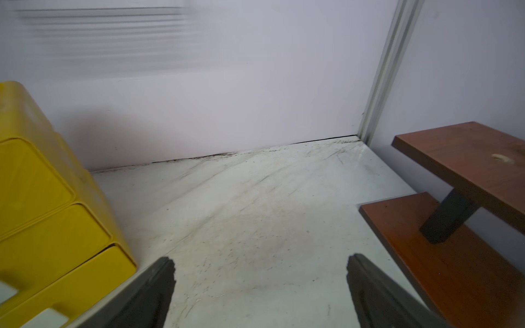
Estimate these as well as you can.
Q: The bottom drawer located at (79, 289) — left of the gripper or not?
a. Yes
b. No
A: a
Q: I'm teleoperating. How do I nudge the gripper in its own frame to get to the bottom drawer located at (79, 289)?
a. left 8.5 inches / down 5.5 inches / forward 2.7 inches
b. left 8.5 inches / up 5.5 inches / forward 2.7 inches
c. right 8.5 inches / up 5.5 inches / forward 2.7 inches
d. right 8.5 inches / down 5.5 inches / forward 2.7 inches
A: a
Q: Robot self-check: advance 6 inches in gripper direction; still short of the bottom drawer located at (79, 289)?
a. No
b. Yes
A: a
